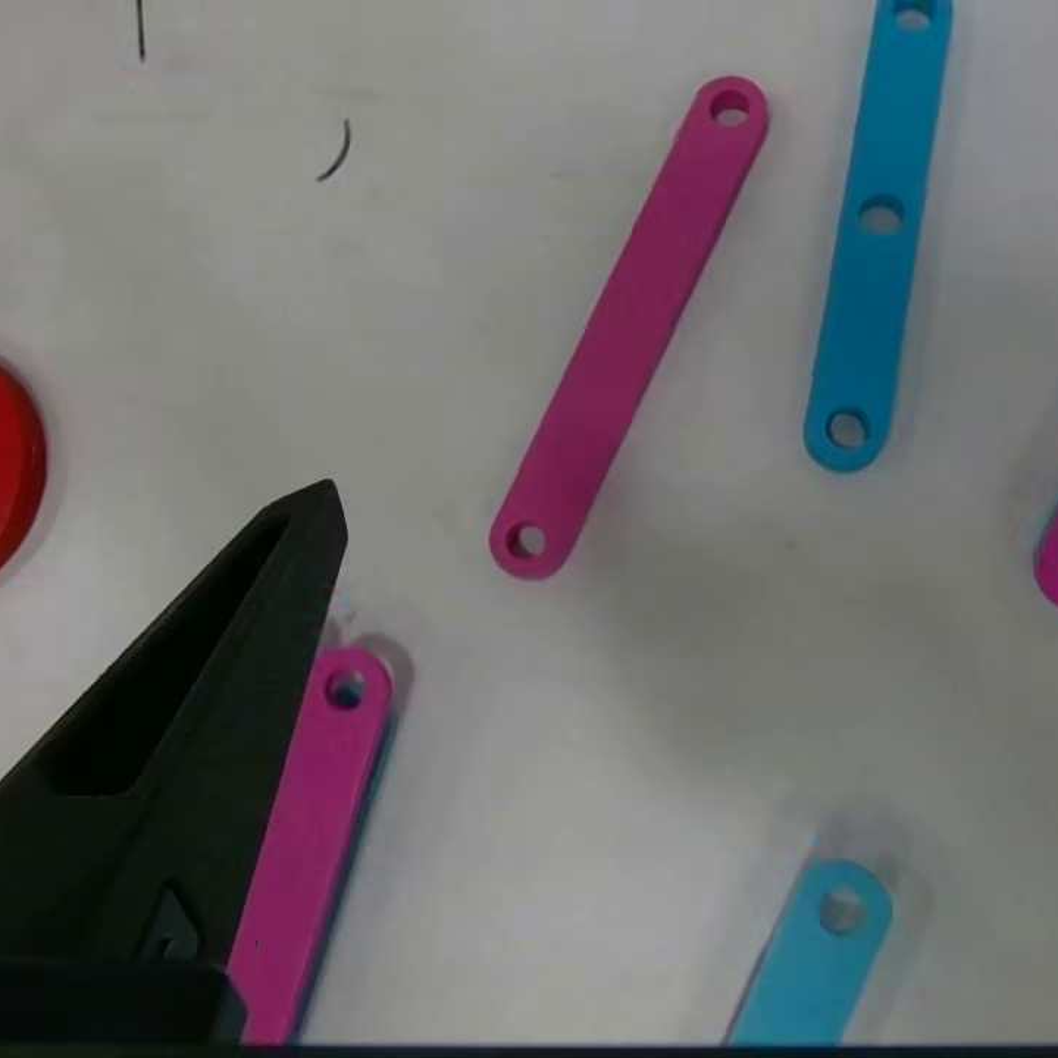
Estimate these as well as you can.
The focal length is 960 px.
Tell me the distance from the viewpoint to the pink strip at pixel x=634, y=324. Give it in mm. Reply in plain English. The distance from the camera to the pink strip at pixel x=634, y=324 is 220 mm.
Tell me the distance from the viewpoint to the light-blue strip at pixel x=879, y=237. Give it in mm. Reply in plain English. The distance from the camera to the light-blue strip at pixel x=879, y=237 is 215 mm.
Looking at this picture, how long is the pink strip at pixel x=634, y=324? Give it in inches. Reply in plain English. Measured along its longest side, the pink strip at pixel x=634, y=324 is about 5.1 in.
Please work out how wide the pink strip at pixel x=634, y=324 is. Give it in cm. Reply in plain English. Measured across, the pink strip at pixel x=634, y=324 comes to 2.0 cm.
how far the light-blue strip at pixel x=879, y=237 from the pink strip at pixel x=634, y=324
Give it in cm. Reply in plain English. The actual distance between the light-blue strip at pixel x=879, y=237 and the pink strip at pixel x=634, y=324 is close to 5.9 cm.
